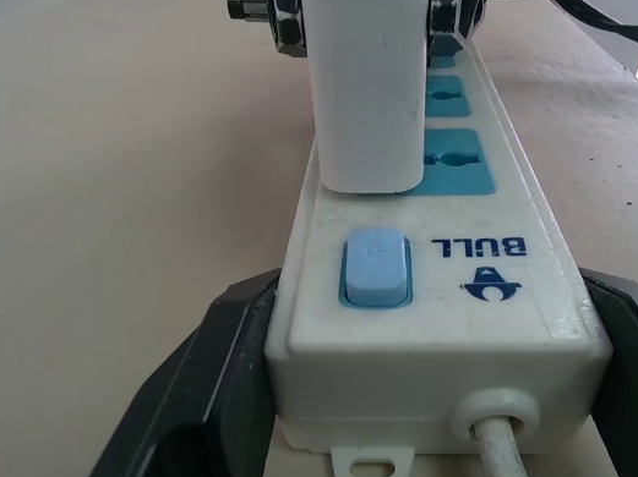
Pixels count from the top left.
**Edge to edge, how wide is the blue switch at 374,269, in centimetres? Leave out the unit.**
1.2

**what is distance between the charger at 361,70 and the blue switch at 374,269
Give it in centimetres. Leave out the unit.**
3.6

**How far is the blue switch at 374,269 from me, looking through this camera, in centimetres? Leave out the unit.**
8.4

